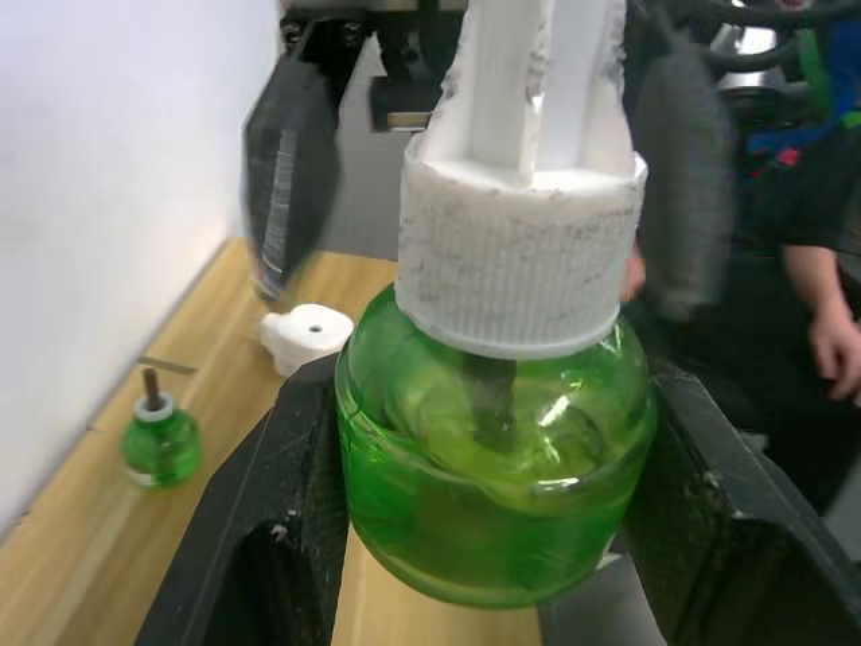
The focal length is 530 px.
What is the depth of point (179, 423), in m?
0.32
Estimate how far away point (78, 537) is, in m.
0.29
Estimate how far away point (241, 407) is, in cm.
38.8
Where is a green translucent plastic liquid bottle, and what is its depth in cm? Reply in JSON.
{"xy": [491, 470], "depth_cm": 6.3}
